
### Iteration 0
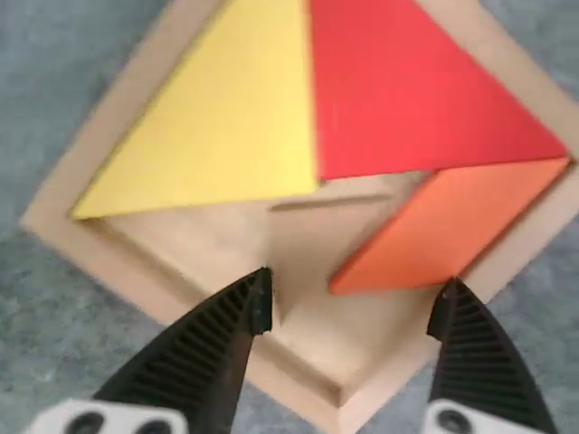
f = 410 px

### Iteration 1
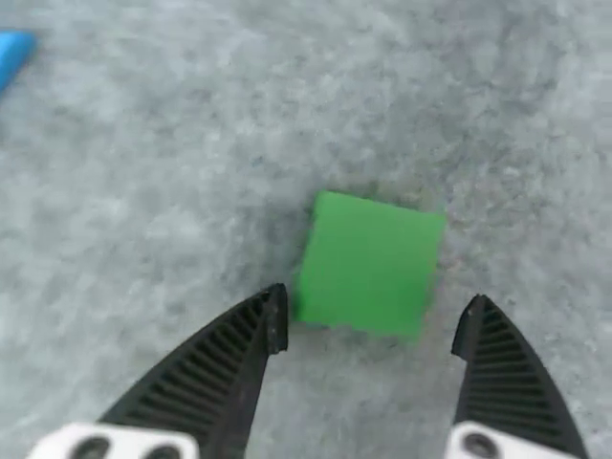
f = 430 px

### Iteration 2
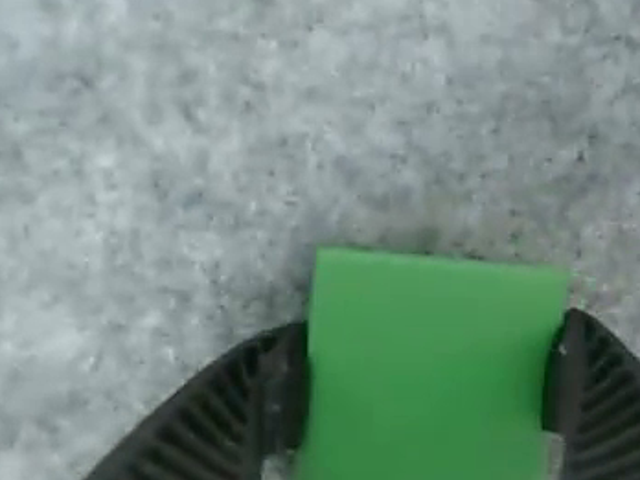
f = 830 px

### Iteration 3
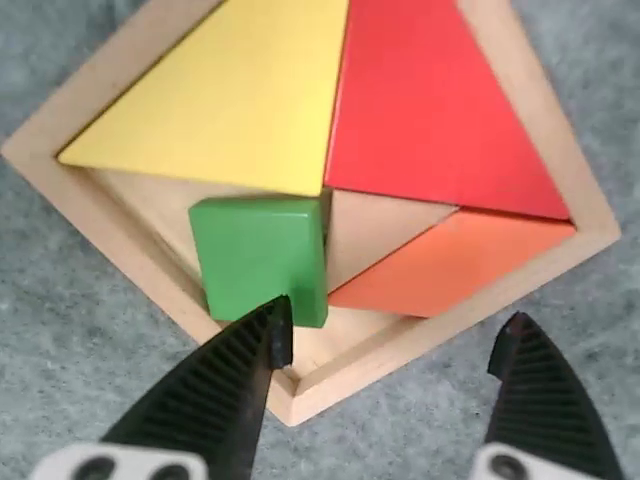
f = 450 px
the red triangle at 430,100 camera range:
117 mm
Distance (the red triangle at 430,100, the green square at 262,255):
62 mm
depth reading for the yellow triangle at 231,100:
117 mm
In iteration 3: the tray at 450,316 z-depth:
141 mm
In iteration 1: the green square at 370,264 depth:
120 mm
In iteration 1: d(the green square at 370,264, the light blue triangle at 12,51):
105 mm
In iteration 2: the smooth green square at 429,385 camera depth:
114 mm
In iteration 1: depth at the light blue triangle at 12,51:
104 mm
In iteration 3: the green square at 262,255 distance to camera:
128 mm
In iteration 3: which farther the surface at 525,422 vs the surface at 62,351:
the surface at 62,351
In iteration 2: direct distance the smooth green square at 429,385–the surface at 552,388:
17 mm
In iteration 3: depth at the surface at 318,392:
153 mm
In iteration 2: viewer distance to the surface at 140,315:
121 mm
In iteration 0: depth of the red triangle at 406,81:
111 mm
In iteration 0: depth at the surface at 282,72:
112 mm
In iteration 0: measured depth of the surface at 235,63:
112 mm
